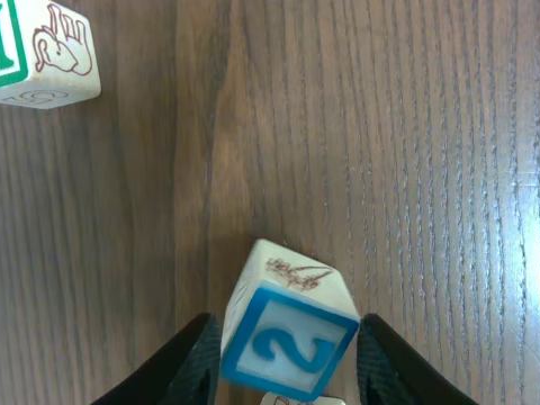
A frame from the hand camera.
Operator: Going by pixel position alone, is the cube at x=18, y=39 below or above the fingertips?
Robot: Above.
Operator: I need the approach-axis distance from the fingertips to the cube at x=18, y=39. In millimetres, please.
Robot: 51 millimetres.
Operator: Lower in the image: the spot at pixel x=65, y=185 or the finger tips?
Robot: The finger tips.
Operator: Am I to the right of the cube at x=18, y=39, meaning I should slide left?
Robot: Yes.
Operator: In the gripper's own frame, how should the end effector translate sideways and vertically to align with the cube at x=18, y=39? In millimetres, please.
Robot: Left 81 millimetres, up 68 millimetres.
